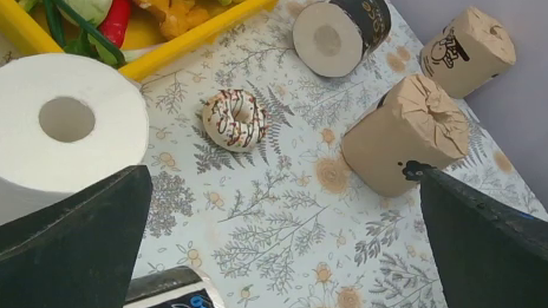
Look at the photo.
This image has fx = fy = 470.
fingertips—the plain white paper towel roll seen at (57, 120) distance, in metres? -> 0.23 m
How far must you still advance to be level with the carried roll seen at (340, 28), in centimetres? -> 37 cm
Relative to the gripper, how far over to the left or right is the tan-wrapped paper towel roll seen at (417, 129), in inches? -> Right by 5 in
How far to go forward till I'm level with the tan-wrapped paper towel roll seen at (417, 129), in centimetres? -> 22 cm
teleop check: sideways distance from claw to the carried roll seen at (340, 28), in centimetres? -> Right by 6 cm
